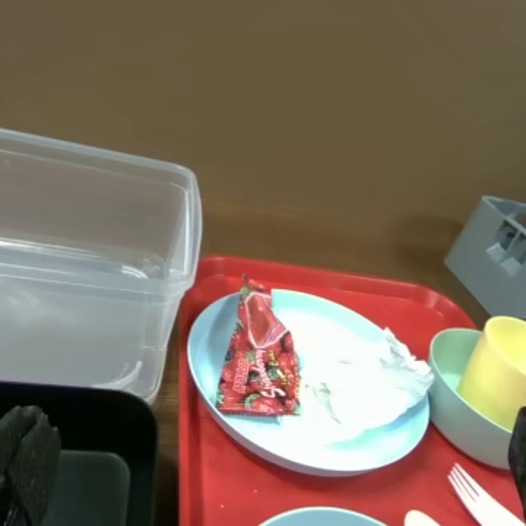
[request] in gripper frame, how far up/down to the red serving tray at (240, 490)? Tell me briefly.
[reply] Move the gripper 6.5 inches down.
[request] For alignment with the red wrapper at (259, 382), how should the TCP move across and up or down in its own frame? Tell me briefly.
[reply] Move 0.7 inches left and 5.9 inches down.
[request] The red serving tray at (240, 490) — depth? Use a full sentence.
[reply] The z-distance from the camera to the red serving tray at (240, 490) is 10.7 inches.
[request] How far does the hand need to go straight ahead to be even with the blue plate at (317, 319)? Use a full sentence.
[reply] In the gripper's forward direction, the gap from the tips to the blue plate at (317, 319) measures 11.6 inches.
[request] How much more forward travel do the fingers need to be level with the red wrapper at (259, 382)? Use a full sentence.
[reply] Only counting the approach direction, the red wrapper at (259, 382) is forward of the fingertip plane by 7.7 inches.
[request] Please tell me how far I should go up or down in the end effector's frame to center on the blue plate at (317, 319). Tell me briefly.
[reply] Move the gripper 6.4 inches down.
